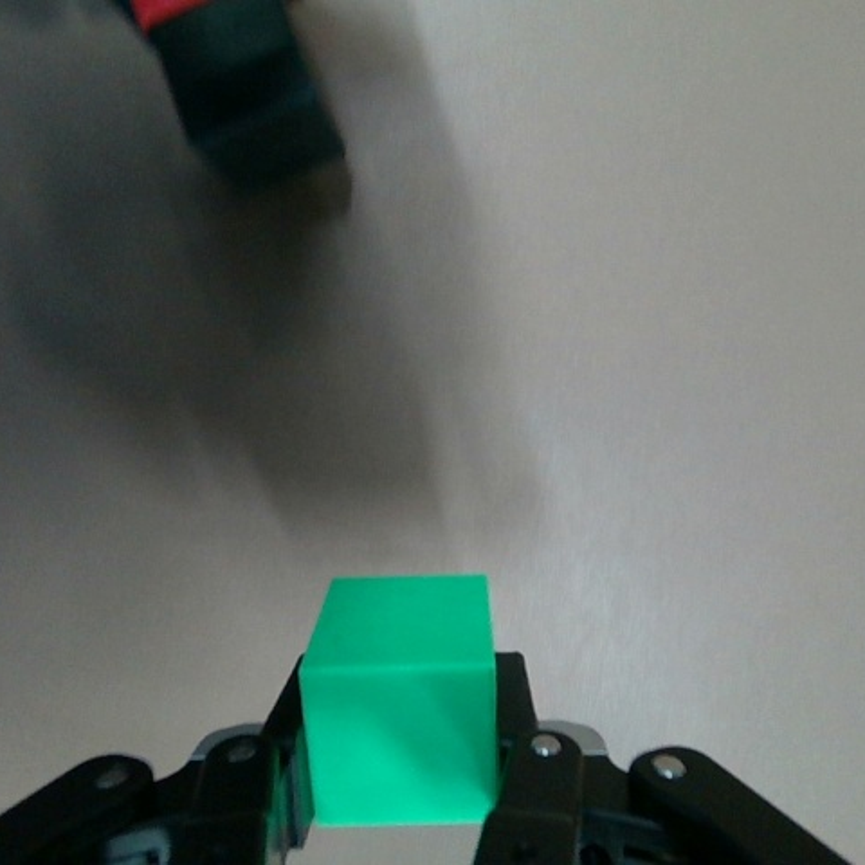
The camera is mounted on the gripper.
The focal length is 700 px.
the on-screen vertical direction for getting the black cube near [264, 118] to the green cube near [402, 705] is down
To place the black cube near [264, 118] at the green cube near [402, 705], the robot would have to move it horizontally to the right in the image.
